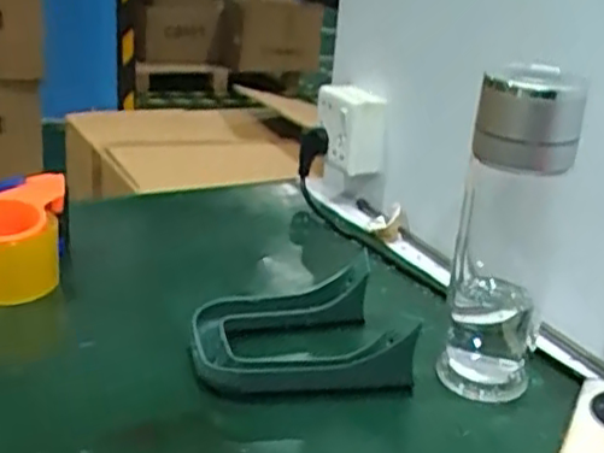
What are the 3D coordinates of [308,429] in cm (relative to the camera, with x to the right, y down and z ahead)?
(0.4, 14.2, 54.8)

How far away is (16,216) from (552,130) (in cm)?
45.5

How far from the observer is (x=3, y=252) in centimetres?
66.6

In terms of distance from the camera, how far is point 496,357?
597mm

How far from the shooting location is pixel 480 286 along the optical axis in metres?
0.60

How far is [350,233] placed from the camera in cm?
87.2

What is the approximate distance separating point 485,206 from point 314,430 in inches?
8.01

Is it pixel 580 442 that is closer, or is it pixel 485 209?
pixel 580 442

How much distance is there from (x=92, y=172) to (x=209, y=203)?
0.39m

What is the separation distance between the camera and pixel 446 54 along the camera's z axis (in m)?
0.97

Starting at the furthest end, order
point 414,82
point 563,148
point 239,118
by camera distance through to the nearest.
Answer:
point 239,118
point 414,82
point 563,148

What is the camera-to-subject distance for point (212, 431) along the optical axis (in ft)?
1.80

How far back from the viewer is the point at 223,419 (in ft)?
1.84

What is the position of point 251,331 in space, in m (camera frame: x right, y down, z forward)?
(-0.041, 0.086, 0.641)

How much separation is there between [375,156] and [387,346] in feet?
1.20

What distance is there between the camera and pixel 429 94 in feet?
3.33

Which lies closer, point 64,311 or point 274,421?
point 274,421

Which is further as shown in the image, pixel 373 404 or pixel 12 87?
pixel 12 87

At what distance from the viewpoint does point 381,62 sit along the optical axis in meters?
0.97

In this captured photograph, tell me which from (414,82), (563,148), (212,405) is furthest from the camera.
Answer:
(414,82)

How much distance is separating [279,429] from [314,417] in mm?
31

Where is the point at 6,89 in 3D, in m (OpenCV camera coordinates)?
(-0.906, -0.420, 2.394)

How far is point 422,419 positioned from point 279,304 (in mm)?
157
